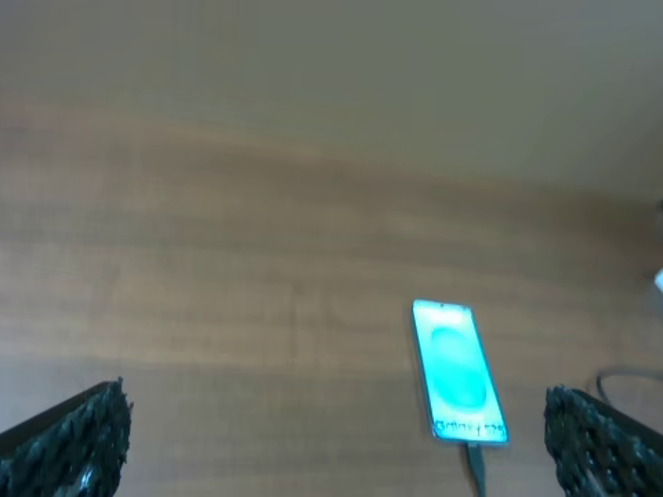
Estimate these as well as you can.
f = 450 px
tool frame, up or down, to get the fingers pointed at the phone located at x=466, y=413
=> Down
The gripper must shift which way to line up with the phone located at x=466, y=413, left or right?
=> Right
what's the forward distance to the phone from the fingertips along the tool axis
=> 8.5 inches
